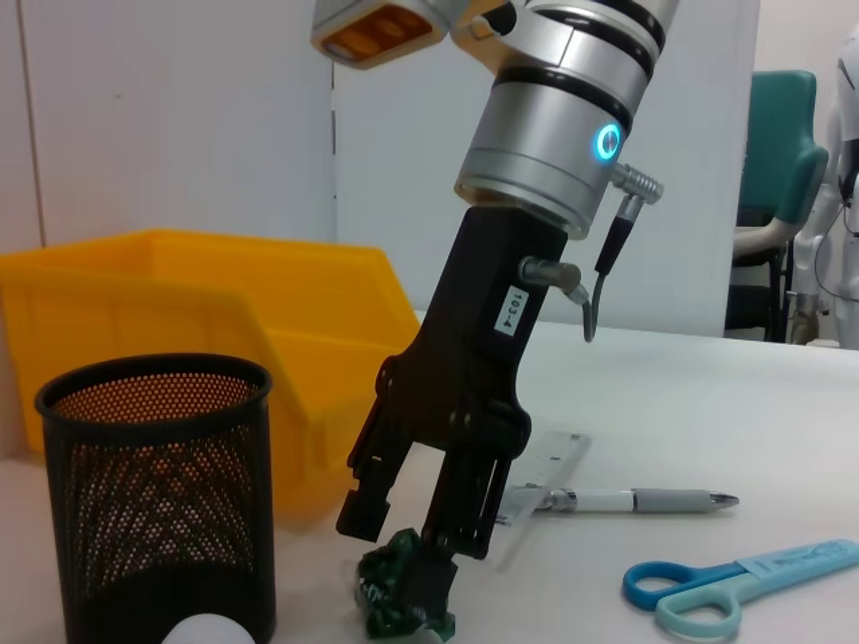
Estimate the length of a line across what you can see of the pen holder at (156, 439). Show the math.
Real span ~ 7.5 cm
Edges: (52, 502), (270, 498)
Apparent span = sqrt((270 - 52)**2 + (502 - 498)**2) = 218 px
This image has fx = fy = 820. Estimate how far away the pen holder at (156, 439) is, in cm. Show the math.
Distance from the camera = focal length * real span / apparent span = 820 * 7.5 / 218 = 28.2 cm
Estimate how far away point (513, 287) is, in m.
0.299
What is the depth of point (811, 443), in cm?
52.0
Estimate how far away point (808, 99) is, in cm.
161.5
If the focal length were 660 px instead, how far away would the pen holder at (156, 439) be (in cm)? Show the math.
Distance from the camera = focal length * real span / apparent span = 660 * 7.5 / 218 = 22.7 cm
